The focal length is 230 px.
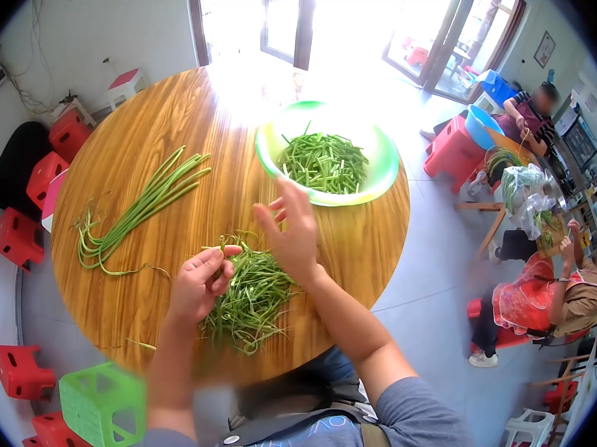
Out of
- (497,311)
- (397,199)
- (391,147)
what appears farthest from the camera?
(497,311)

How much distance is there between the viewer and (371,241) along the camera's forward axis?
1.486ft

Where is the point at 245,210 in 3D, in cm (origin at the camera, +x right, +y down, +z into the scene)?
(-10.7, -2.7, 45.1)

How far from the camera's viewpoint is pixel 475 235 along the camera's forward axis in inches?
52.77

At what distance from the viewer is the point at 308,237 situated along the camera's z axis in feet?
0.978

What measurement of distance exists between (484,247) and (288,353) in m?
1.438

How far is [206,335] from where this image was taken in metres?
0.341

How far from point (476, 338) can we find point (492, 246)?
1.955 feet

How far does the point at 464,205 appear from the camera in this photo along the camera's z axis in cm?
139.8

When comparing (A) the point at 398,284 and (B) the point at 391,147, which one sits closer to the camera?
(B) the point at 391,147

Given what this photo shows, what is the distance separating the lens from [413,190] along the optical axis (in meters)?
1.435

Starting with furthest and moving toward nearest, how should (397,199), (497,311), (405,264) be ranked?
(405,264) > (497,311) > (397,199)

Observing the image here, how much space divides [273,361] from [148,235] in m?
0.356

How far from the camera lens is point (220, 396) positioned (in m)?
0.527

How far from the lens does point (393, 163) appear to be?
0.430 metres

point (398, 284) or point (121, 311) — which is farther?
point (398, 284)

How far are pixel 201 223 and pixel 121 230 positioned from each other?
0.673ft

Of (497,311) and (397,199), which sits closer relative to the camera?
(397,199)

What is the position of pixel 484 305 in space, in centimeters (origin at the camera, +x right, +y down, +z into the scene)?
(103.8, 44.0, 89.1)

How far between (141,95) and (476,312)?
1.985m

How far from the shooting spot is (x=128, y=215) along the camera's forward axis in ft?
1.373

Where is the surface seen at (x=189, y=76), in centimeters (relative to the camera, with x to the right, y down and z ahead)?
(-41.1, -57.2, 67.6)

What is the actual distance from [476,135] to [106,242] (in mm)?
1830
